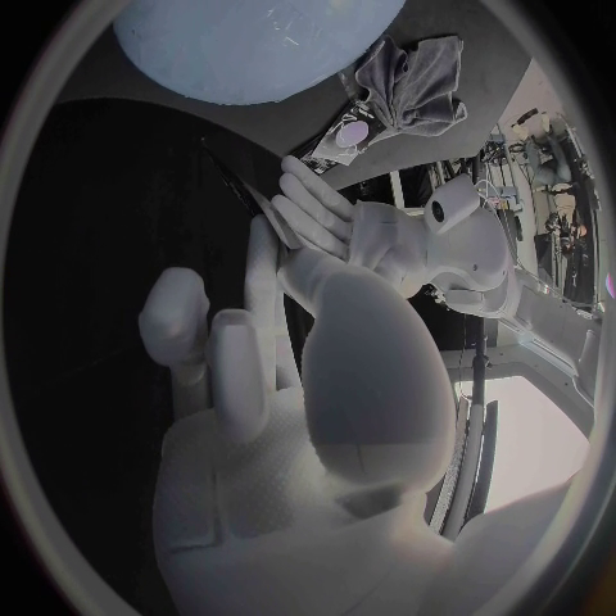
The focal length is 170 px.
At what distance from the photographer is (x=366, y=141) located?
345mm

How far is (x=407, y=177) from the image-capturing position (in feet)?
5.19

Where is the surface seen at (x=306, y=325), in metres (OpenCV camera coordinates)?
(0.016, 0.090, 1.077)

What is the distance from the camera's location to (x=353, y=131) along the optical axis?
0.31 metres

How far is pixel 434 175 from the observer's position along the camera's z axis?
3.938 ft

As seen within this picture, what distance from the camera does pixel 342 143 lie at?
34.7 cm

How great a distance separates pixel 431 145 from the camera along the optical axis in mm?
348

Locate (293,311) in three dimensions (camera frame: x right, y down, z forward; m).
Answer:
(-0.058, 0.017, 0.970)

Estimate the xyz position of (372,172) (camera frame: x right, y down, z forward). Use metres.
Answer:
(0.252, -0.393, 0.525)

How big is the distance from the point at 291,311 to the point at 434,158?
872mm

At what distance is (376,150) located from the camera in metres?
0.40

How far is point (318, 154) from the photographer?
1.232ft

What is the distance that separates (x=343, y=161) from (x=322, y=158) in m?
0.07

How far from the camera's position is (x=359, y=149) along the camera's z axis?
37.4 centimetres
